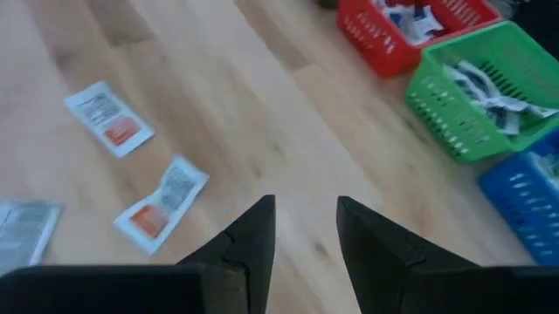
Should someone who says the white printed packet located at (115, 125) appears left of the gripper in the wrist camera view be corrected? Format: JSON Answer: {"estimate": "no"}
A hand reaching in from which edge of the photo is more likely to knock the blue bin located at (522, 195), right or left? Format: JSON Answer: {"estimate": "right"}
